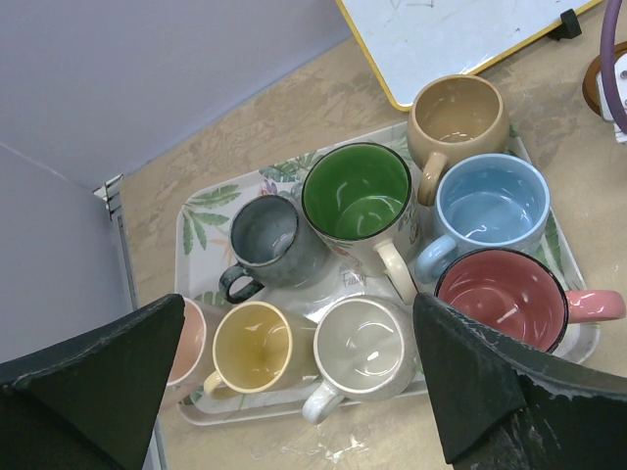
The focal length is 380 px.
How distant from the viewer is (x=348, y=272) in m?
0.437

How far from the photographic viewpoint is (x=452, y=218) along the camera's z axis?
1.354 ft

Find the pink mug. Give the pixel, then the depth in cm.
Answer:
[193,339], 43.5 cm

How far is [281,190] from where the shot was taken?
1.684ft

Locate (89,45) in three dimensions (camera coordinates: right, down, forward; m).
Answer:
(-0.291, -0.246, 0.480)

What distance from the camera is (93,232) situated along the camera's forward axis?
0.610 metres

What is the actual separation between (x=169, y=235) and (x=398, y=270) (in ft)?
1.223

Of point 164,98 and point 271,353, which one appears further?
point 164,98

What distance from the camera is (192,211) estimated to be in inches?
21.75

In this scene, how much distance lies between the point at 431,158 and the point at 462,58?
0.570 feet

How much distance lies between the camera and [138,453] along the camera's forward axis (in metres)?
0.109

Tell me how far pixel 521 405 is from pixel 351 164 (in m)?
0.327

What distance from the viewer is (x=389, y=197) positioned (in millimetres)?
422

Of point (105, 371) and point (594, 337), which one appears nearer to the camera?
point (105, 371)

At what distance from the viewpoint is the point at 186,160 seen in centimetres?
60.6

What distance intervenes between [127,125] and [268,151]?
0.235 metres

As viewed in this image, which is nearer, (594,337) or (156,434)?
(594,337)

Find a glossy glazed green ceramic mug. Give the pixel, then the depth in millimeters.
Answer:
(357, 197), 425 millimeters

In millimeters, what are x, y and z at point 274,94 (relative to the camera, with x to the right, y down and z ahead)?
(-68, -224, 593)

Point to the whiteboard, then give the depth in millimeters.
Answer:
[441, 29], 451 millimeters
